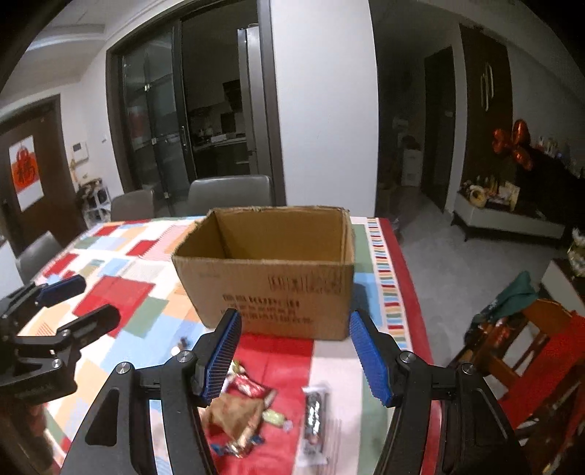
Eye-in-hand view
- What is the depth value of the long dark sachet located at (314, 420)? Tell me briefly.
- The long dark sachet located at (314, 420) sits about 0.21 m away.
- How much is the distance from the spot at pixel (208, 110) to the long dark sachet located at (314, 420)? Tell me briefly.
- Somewhere around 4.33 m.
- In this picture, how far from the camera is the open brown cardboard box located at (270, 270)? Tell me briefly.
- Its depth is about 0.24 m.
